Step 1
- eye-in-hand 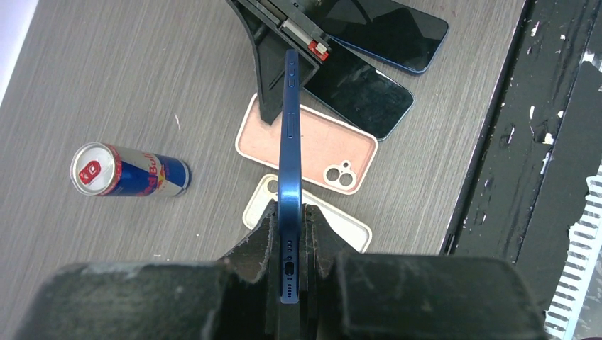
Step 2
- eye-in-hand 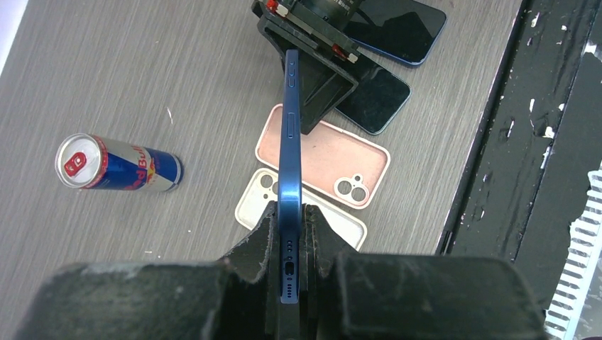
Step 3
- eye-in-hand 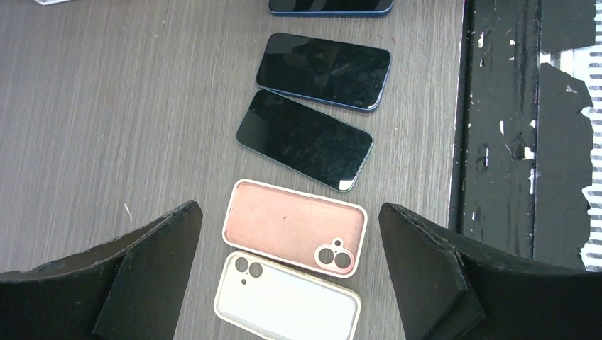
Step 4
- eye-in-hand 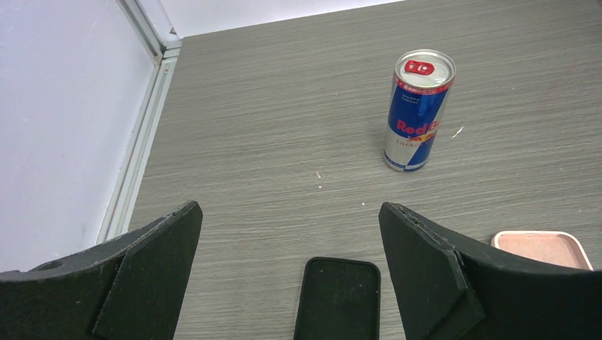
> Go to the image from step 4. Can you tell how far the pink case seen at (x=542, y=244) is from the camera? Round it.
30 cm
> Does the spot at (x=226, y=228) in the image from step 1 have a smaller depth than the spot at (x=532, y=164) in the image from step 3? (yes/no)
no
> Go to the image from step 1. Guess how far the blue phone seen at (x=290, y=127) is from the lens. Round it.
12 cm
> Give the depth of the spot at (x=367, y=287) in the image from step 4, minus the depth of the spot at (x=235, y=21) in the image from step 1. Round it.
-13 cm
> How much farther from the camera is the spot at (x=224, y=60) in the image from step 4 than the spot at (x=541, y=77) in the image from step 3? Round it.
26 cm
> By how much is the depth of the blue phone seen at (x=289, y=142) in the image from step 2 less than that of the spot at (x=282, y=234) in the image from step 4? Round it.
23 cm
